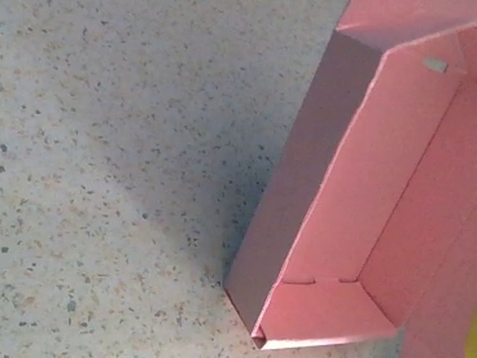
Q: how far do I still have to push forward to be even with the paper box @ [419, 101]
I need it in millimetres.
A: 178
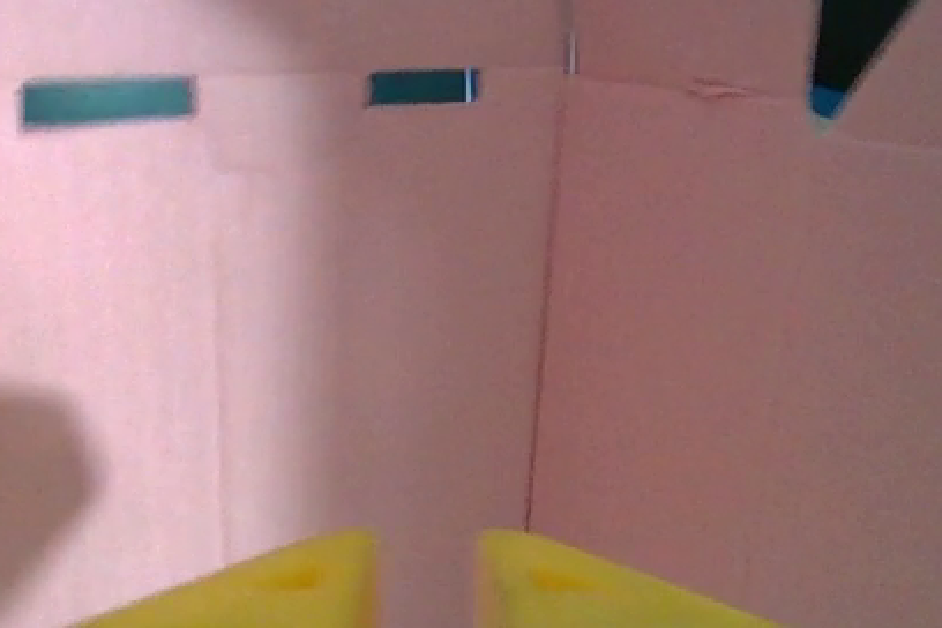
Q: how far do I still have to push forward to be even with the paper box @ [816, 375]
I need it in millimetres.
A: 36
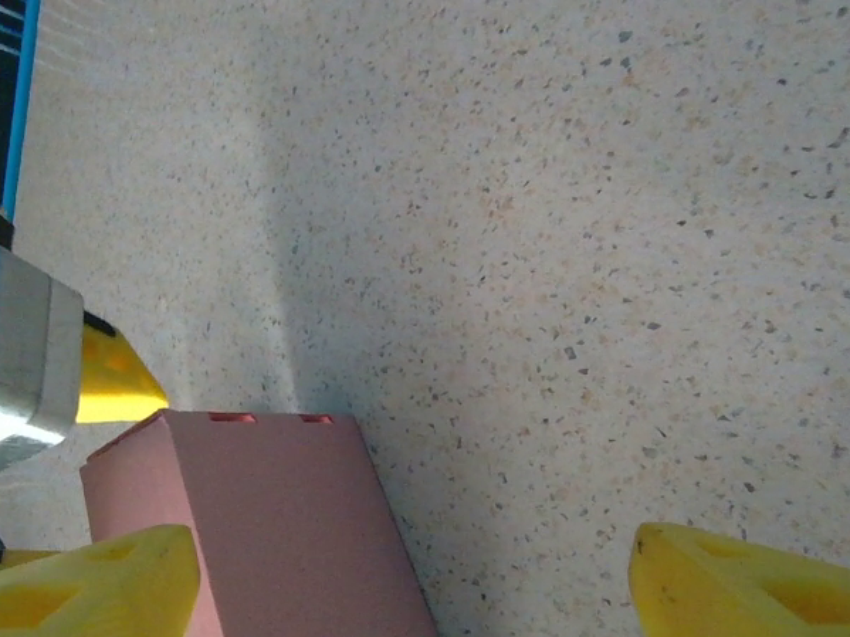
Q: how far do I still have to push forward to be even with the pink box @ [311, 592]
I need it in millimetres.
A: 59
